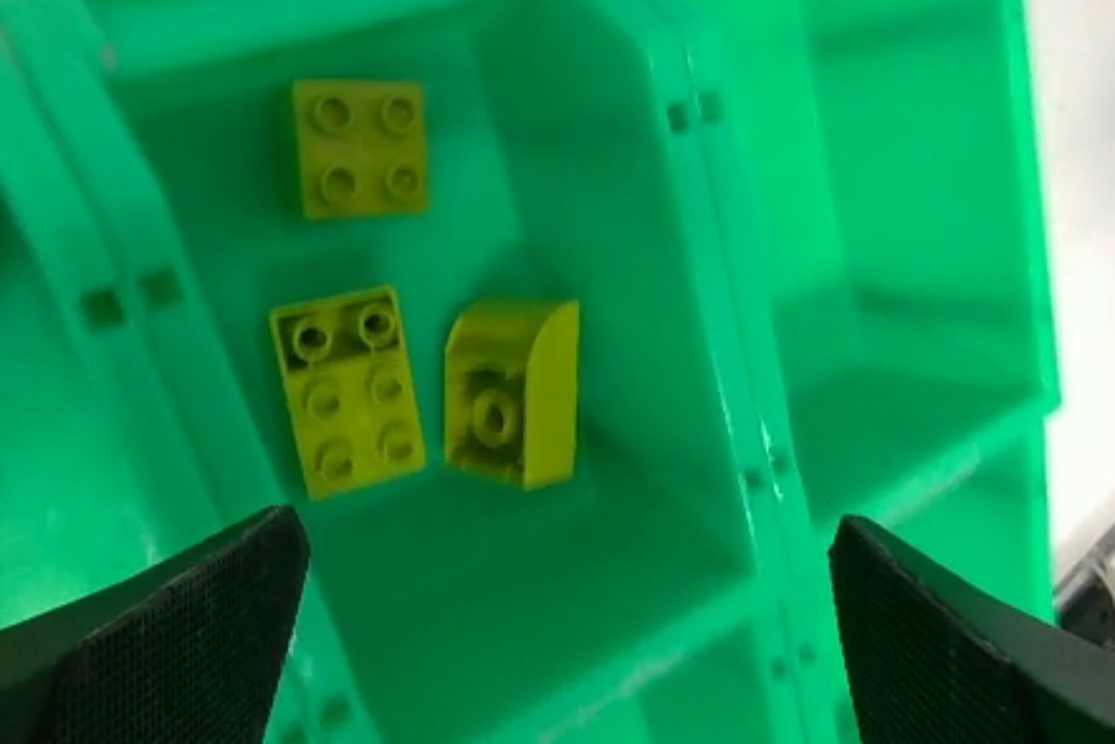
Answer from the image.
If this photo were printed on thin paper and viewed from the back against a light, which side would the small yellow lego located at (362, 130) be on, left or right?
Answer: Right.
Which side, left or right, should the arm veer to avoid clipping the yellow-green lego located at (340, 345)?
Answer: Right.
